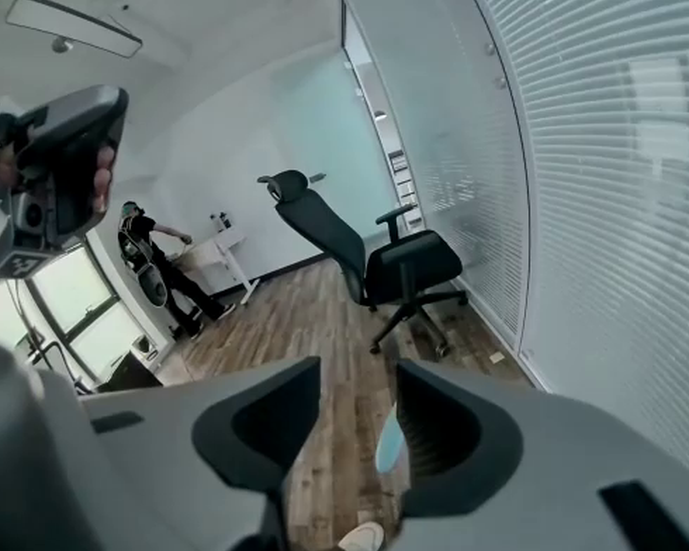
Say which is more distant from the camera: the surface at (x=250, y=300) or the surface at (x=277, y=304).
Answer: the surface at (x=250, y=300)
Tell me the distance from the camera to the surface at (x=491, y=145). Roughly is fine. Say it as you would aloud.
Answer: two feet
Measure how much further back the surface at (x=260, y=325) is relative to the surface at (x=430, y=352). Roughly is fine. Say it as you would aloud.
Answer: three feet
